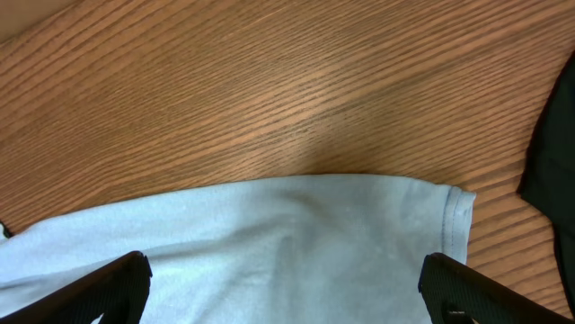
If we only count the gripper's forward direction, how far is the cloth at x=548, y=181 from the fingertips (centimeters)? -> 10 cm
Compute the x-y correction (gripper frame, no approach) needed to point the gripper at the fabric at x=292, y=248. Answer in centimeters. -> Right 1 cm, then down 8 cm
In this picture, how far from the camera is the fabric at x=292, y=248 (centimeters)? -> 23 cm
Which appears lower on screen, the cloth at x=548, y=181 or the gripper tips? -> The gripper tips
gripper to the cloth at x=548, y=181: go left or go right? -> Right
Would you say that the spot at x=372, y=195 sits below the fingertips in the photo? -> No
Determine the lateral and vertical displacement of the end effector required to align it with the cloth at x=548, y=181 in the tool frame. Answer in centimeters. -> Right 18 cm, then down 2 cm
